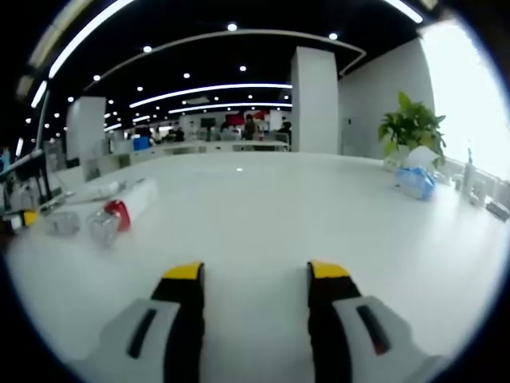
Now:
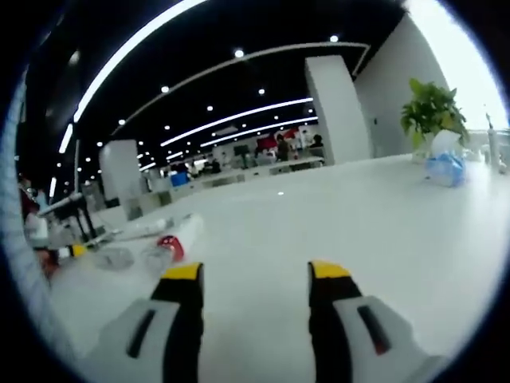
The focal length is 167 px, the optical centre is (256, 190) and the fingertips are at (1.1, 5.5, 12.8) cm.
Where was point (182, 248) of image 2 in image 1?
[128, 215]
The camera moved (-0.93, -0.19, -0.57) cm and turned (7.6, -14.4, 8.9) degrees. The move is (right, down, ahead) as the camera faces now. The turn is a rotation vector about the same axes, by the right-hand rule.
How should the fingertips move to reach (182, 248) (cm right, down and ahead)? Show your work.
Same point in image 1: (128, 215)
Lens distortion: too large to triangulate
Estimated depth ≈ 20.7 cm
Right of the camera ≈ -10.3 cm
Down from the camera ≈ 8.0 cm
Offset = (right, down, depth) − fingertips = (-10.3, 8.0, 20.7) − (1.1, 5.5, 12.8) = (-11.4, 2.5, 7.9) cm
Would the fingertips close on that exact spot? no
